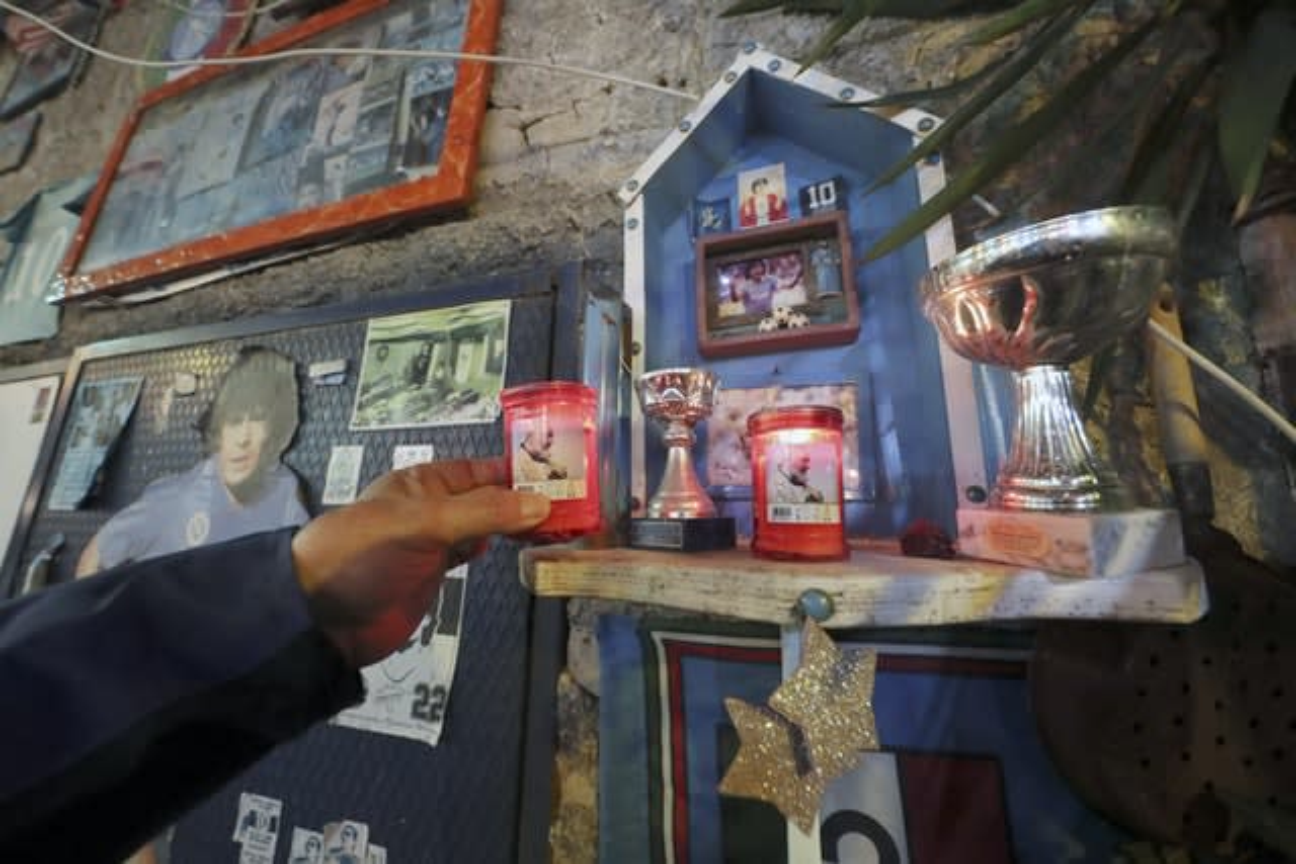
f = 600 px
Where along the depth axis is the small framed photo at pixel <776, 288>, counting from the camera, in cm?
I'd estimate 63.1 cm.
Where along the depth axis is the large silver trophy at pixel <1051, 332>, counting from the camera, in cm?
I'd estimate 38.8 cm.
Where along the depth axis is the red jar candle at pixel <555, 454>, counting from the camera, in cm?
I'd estimate 45.0 cm.
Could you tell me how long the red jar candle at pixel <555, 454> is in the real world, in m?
Roughly 0.121 m.
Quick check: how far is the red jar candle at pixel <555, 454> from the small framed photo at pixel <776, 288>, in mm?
Estimated: 322 mm.
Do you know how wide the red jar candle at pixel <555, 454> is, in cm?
The red jar candle at pixel <555, 454>: about 7.3 cm.
